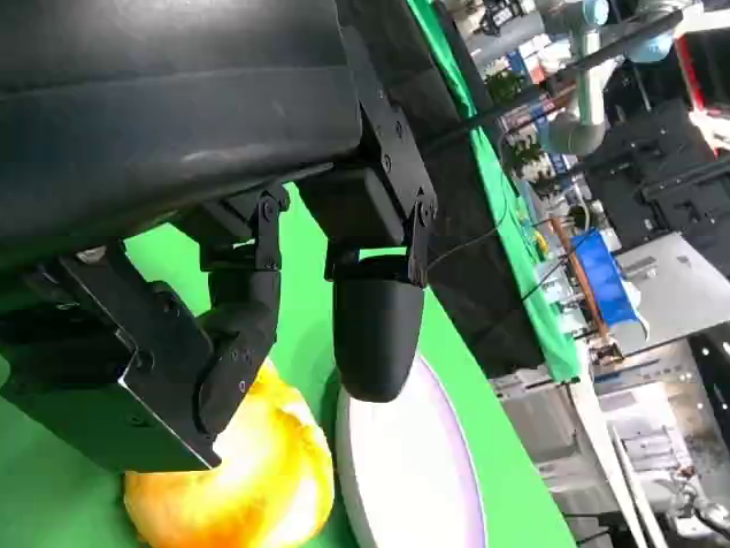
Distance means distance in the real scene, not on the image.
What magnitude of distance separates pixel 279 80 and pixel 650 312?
1636mm

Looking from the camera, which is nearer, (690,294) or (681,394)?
(690,294)

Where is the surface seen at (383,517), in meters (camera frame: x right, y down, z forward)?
(0.012, 0.155, 0.286)

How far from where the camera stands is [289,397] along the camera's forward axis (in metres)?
0.184

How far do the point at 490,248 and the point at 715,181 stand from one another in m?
1.881

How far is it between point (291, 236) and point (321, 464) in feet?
0.628

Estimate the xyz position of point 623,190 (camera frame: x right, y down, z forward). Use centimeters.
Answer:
(137.5, -44.6, 237.5)

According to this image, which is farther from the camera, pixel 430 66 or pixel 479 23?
pixel 479 23

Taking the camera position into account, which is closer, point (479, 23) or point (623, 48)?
point (623, 48)

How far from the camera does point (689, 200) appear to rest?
220.1 centimetres

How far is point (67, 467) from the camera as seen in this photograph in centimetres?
14.7

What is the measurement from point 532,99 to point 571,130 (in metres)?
0.843

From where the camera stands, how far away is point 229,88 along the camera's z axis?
0.218 feet

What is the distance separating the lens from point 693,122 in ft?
7.427

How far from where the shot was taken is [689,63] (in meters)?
3.676

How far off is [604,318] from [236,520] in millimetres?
1176

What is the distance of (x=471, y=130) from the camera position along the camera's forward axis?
89.1 cm

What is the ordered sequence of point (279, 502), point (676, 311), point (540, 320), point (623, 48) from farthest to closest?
1. point (676, 311)
2. point (540, 320)
3. point (623, 48)
4. point (279, 502)

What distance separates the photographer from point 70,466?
0.487 ft

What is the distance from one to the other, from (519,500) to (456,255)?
1.887ft

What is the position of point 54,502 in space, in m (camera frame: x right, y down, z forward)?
(-0.097, 0.072, 0.141)

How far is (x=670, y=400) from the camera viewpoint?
479.1cm

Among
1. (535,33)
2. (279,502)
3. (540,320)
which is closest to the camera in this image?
(279,502)
